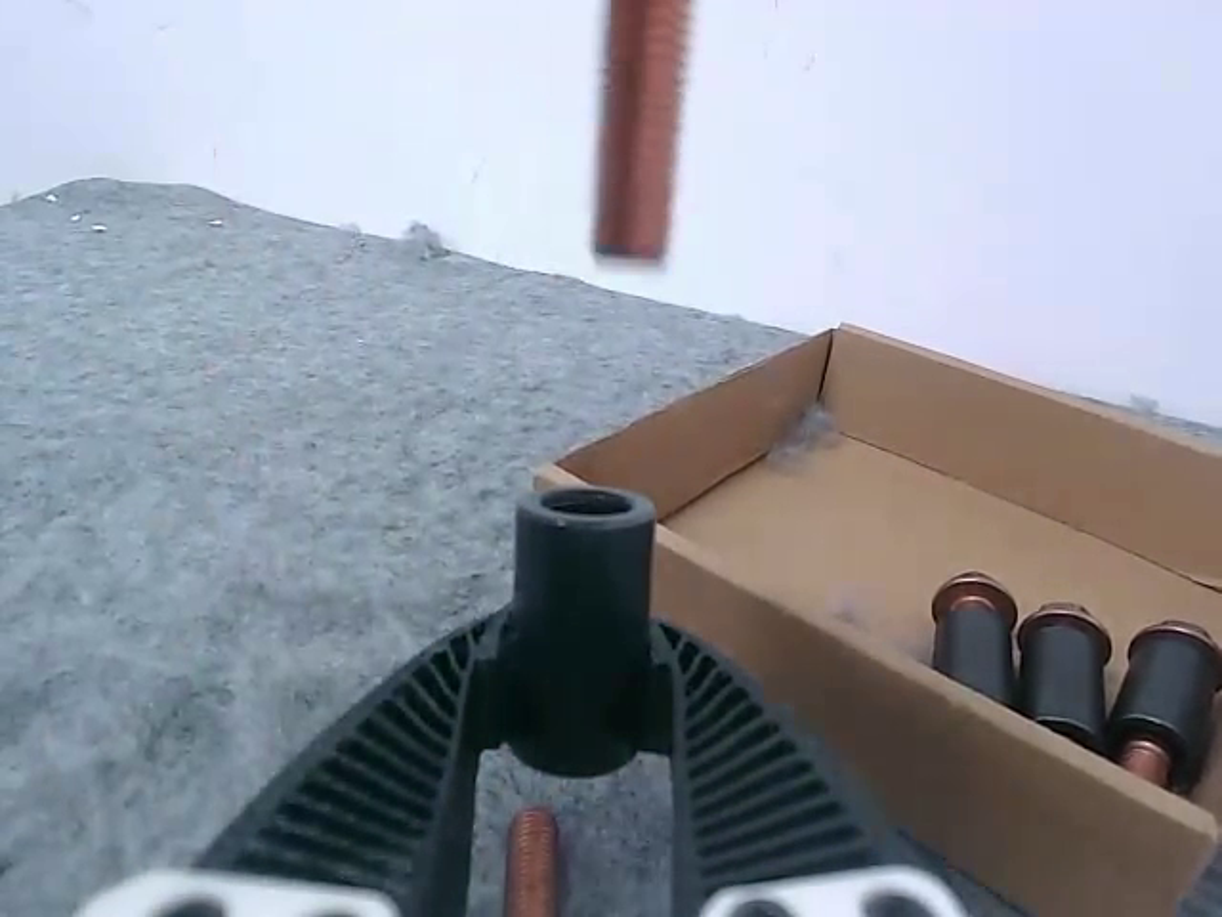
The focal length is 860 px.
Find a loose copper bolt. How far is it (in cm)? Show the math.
Position in the image: (529, 856)
Edge pixels: (506, 862), (560, 862)
Apparent size = 560 - 506 = 54 px
True size ≈ 1.0 cm
Depth = focal length × true size / apparent size = 860 × 1.0 / 54 = 15.9 cm
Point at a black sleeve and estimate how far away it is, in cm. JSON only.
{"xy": [583, 612], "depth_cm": 11.2}
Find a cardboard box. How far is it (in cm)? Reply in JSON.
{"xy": [869, 518], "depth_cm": 28.7}
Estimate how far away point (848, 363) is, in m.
0.33
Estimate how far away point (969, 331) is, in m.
0.42
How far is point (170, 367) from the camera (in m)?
0.37
